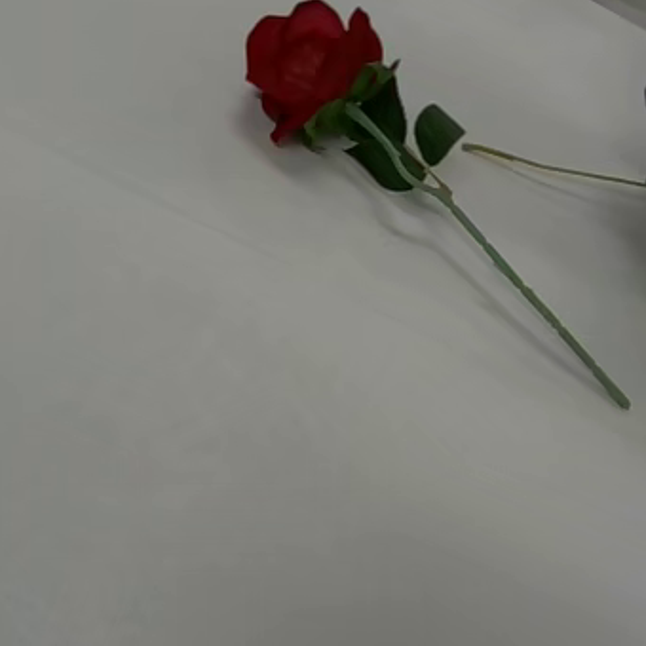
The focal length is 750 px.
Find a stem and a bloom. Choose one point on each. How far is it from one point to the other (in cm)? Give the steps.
Stem: pixel (358, 116), depth ≈ 44.8 cm
Bloom: pixel (299, 65), depth ≈ 42.9 cm
Gap in the image plane ≈ 4.1 cm
Depth gap = 44.8 - 42.9 = 1.9 cm
Distance = √(gap in the image plane² + depth gap²) = √(4.1² + 1.9²) = 4.5 cm
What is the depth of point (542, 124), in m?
0.56
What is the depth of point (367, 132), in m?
0.46
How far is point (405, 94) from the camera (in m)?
0.52
